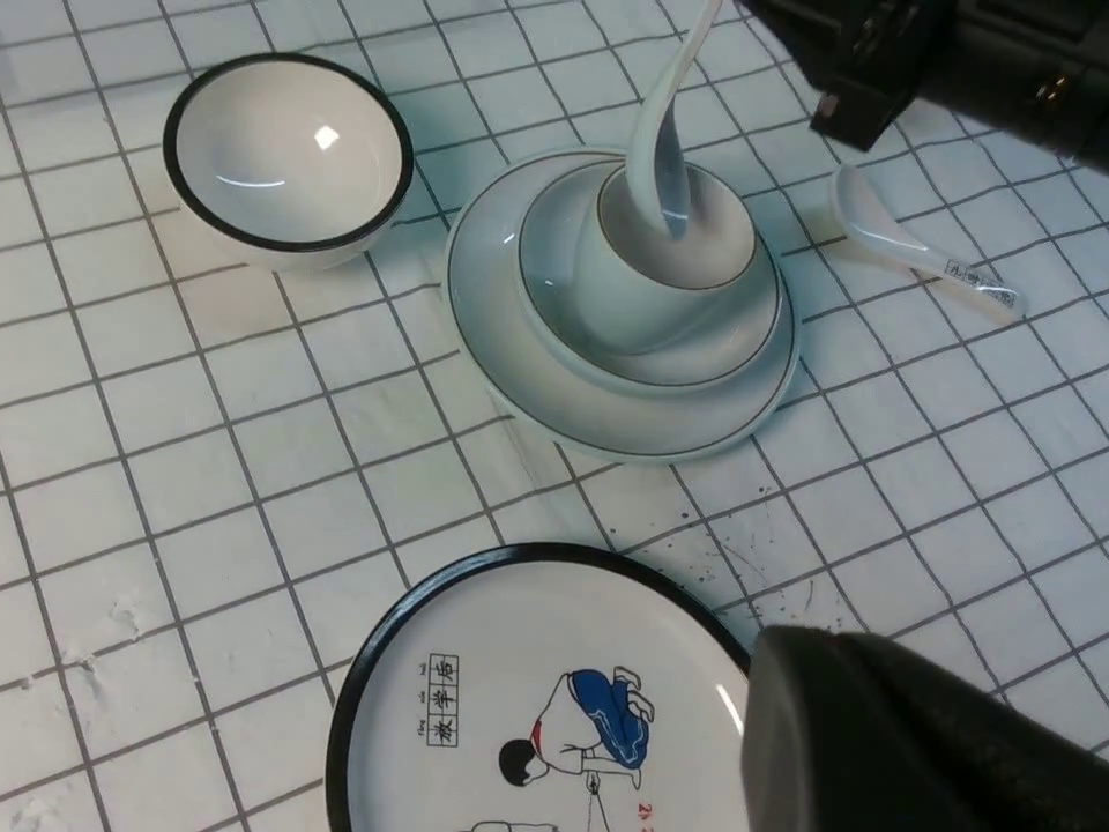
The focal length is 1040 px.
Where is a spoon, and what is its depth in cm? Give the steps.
Position in the image: (863, 215)
Endpoints: (832, 187), (1003, 317)
Apparent span = √((1003 − 832)² + (317 − 187)²) = 215 px
Physical span ≈ 12.3 cm
Depth = focal length × physical span / apparent span = 1040 × 12.3 / 215 = 59.5 cm
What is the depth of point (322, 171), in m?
0.512
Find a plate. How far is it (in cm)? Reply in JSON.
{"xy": [544, 697], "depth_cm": 43.8}
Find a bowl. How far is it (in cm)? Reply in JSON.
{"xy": [288, 148], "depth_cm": 51.2}
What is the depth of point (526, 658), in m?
0.444
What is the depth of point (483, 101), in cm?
58.2
